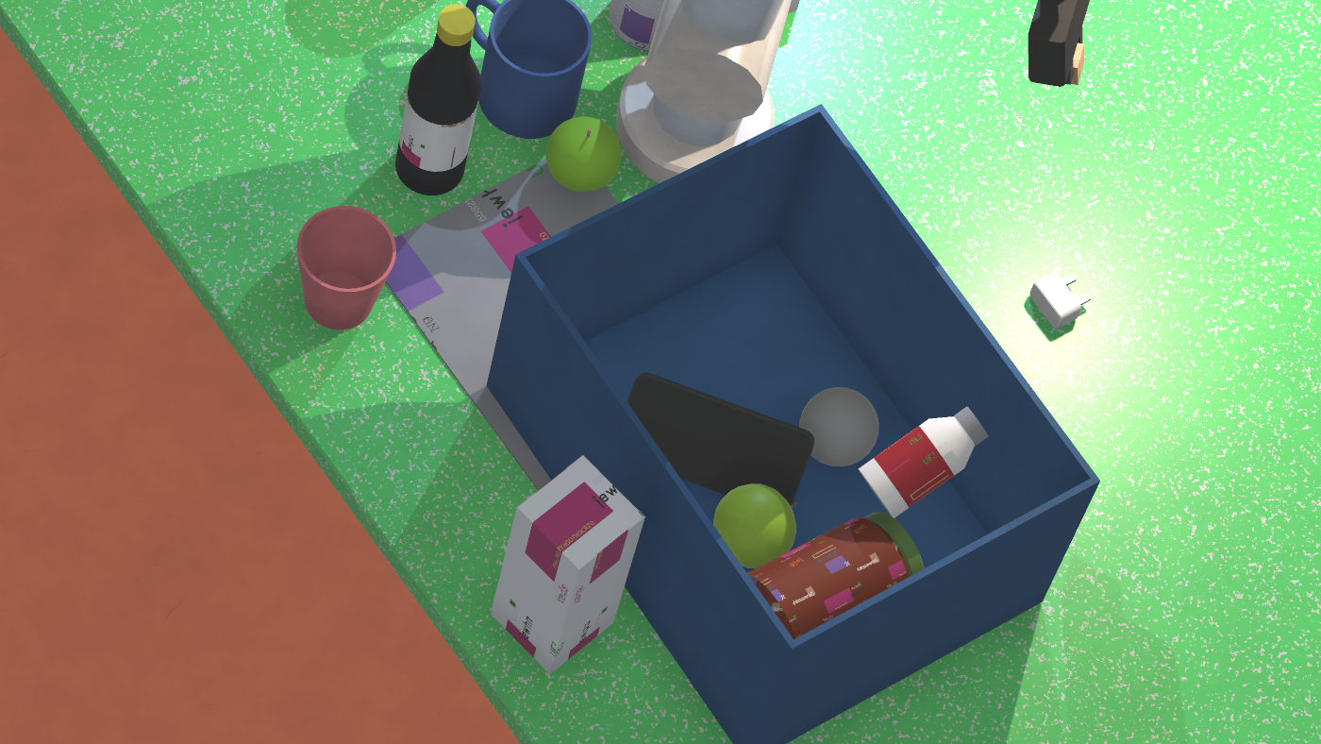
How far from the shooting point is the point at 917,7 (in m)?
4.172

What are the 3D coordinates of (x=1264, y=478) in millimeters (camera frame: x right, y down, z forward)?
(517, 91, 3987)

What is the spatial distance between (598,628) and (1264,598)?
0.573 m

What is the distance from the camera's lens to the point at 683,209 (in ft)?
12.598

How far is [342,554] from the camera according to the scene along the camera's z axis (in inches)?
189.59

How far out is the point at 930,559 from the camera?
12.788 feet

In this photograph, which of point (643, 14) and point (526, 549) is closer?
point (526, 549)

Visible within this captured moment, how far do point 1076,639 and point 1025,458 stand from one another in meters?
0.186

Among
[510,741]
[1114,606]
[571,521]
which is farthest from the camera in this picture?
[510,741]

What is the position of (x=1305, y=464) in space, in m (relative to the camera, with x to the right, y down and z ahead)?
(0.553, 0.079, 3.999)

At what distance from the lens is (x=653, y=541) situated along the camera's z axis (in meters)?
3.748

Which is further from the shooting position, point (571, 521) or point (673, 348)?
point (673, 348)

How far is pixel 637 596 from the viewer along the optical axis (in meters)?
3.833

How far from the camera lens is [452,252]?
3.980m

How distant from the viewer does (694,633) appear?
3.758 metres

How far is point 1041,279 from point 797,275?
0.692 feet

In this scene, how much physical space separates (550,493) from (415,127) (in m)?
0.417
